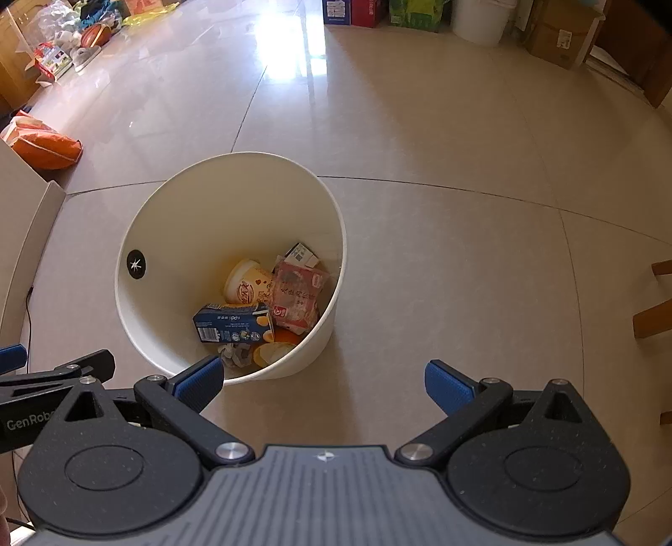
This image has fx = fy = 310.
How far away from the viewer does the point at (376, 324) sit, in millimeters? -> approx. 465 millimeters
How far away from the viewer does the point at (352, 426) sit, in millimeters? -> approx. 416 millimeters
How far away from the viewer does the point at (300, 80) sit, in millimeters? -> approx. 629 millimeters
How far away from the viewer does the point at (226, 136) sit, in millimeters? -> approx. 557 millimeters
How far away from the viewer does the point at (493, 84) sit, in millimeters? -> approx. 679 millimeters
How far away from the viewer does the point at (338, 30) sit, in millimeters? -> approx. 715 millimeters
